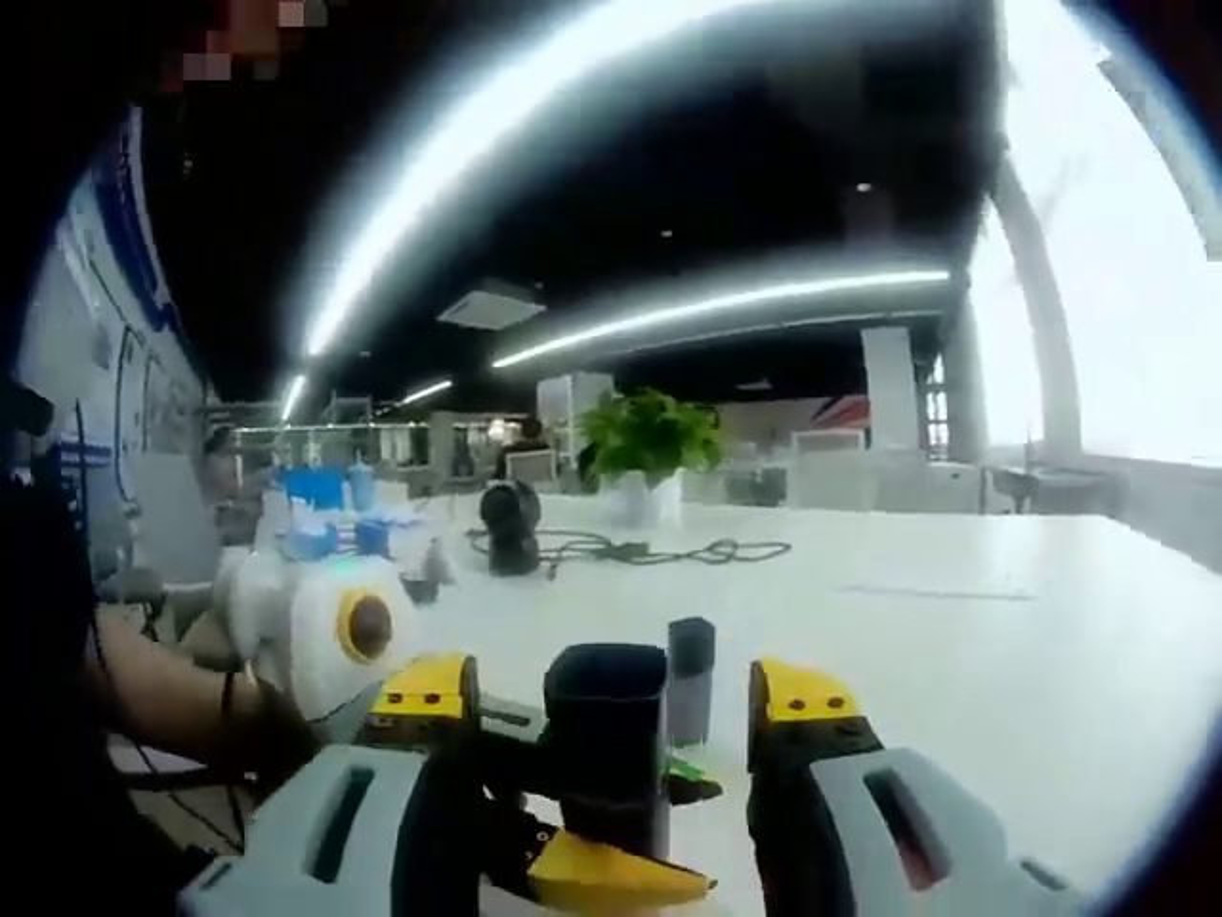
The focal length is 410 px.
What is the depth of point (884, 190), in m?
1.792
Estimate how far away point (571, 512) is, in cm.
109.5
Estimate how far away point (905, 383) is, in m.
3.665
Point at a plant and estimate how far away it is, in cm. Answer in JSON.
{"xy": [655, 434], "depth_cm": 85.5}
